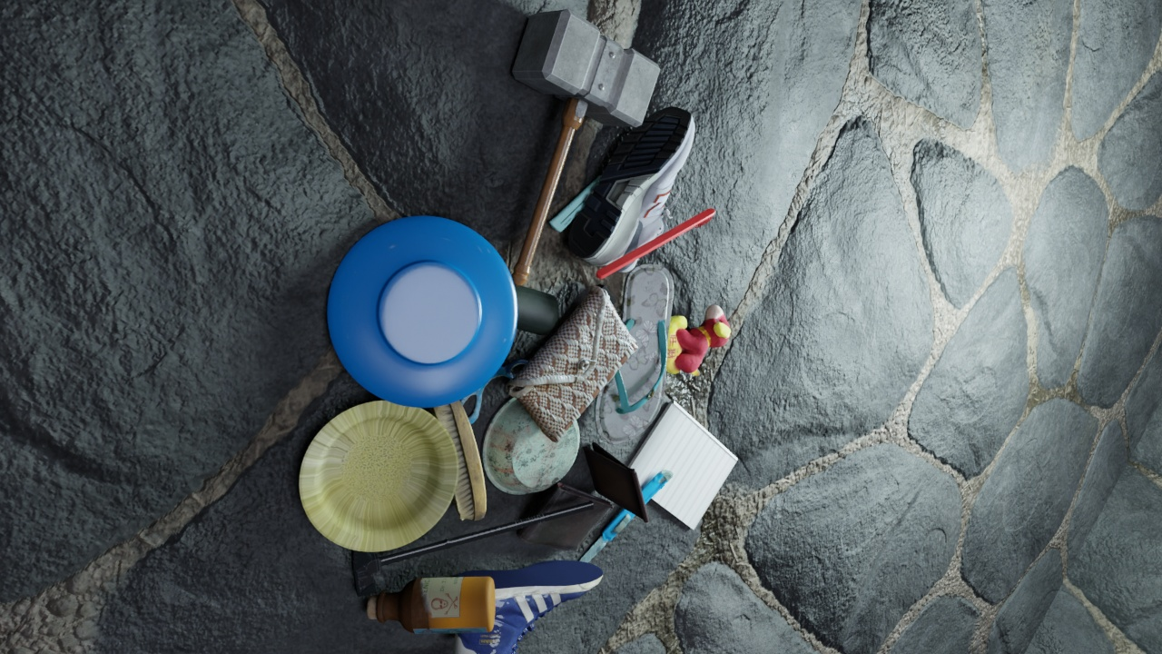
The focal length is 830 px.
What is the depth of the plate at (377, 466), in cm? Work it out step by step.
Opposite edges: (298, 476), (458, 475)
Actual size ≈ 19.1 cm
Size in the image = √((458 − 298)² + (476 − 475)²) = 160 px
Distance = focal length × actual size / size in the image = 830 × 19.1 / 160 = 99.1 cm
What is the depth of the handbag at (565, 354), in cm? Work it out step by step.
Opposite edges: (618, 313), (530, 415)
Actual size ≈ 17.6 cm
Size in the image = √((618 − 530)² + (415 − 313)²) = 135 px
Distance = focal length × actual size / size in the image = 830 × 17.6 / 135 = 108.2 cm
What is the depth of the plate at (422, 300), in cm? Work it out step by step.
Opposite edges: (326, 311), (518, 311)
Actual size ≈ 22.2 cm
Size in the image = 518 − 326 = 192 px
Distance = focal length × actual size / size in the image = 830 × 22.2 / 192 = 96.0 cm
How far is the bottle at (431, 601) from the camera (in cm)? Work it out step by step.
Opposite edges: (366, 607), (495, 604)
Actual size ≈ 16.3 cm
Size in the image = √((495 − 366)² + (607 − 604)²) = 129 px
Distance = focal length × actual size / size in the image = 830 × 16.3 / 129 = 104.9 cm
